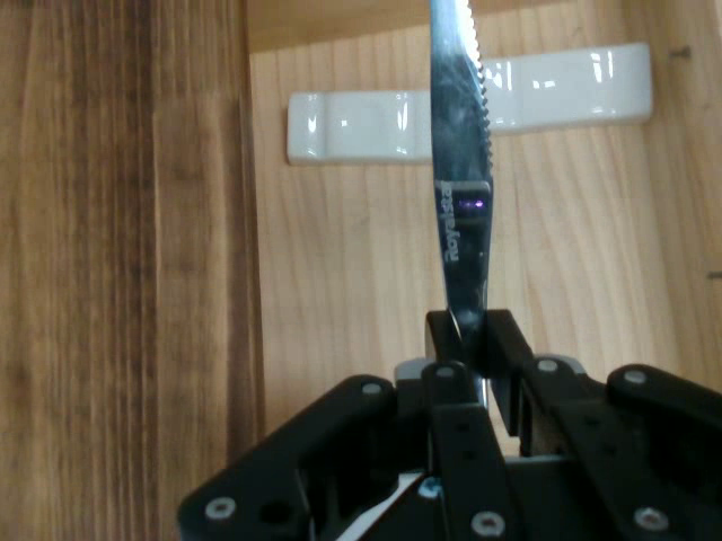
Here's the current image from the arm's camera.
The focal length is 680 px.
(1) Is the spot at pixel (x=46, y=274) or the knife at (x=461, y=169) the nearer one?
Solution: The knife at (x=461, y=169)
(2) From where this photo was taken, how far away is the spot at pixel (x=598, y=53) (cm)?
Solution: Approx. 42.1 centimeters
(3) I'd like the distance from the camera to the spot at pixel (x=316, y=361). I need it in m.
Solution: Approx. 0.438 meters
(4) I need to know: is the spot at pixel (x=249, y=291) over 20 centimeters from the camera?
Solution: Yes
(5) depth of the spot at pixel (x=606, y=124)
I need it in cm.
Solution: Approx. 42.5 centimeters
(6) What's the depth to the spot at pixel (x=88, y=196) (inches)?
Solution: Approx. 14.3 inches
